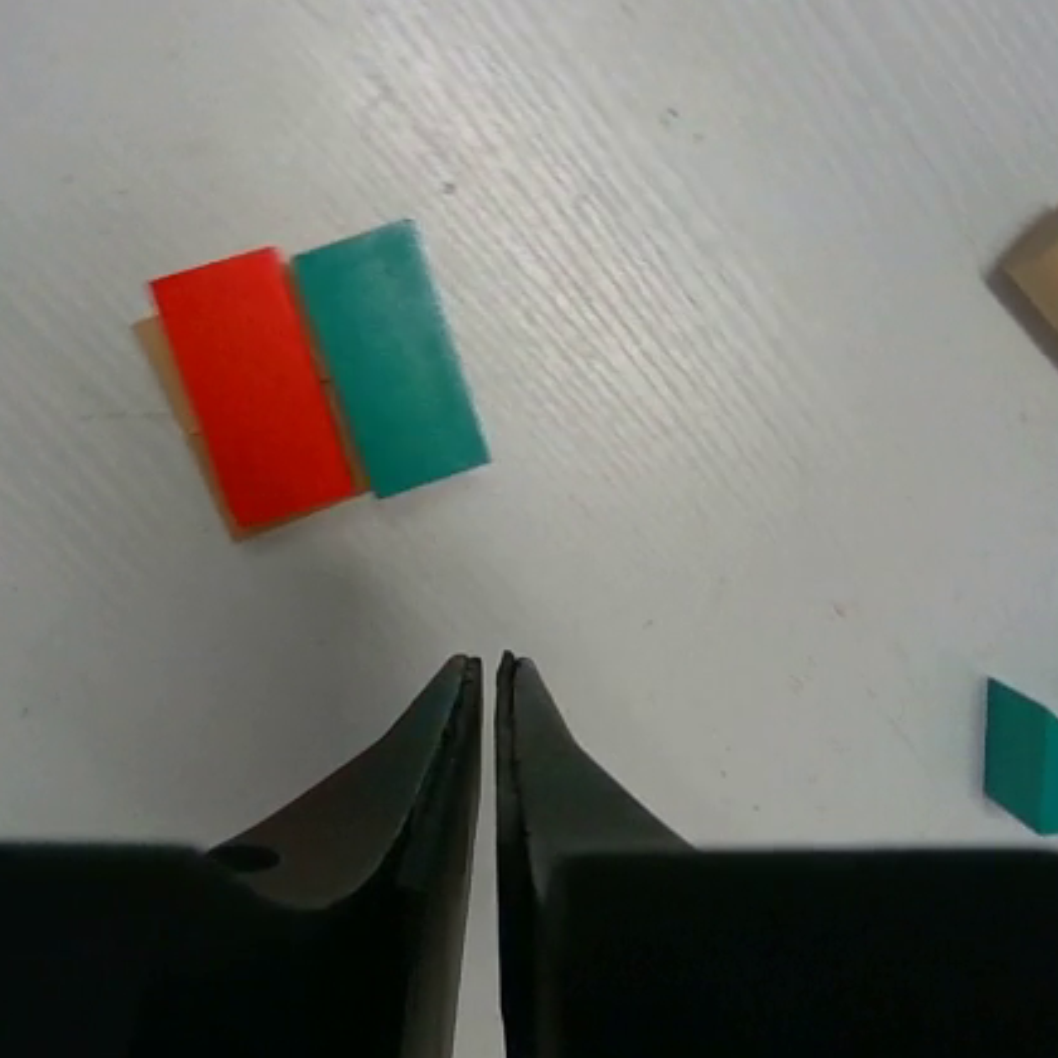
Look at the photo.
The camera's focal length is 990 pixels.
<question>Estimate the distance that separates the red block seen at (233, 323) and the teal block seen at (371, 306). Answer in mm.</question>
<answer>About 27 mm.</answer>
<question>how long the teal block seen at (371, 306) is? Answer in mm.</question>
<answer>About 49 mm.</answer>
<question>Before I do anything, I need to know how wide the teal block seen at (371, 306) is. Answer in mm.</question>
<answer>About 25 mm.</answer>
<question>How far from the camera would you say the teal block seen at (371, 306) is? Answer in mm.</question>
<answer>About 191 mm.</answer>
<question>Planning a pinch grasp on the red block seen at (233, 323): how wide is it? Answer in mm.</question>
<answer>About 25 mm.</answer>
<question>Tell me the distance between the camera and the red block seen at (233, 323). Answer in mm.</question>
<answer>About 189 mm.</answer>
